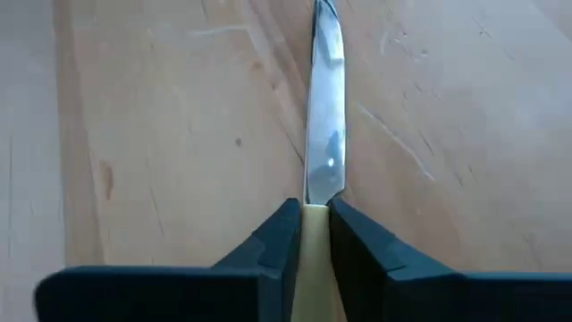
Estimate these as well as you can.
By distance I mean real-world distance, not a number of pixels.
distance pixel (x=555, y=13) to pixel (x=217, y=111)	5.0 in
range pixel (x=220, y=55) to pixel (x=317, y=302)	3.6 in
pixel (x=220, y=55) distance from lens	4.3 in
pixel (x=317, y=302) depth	3.3 in
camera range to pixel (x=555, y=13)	4.1 in
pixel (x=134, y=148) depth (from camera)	3.9 in
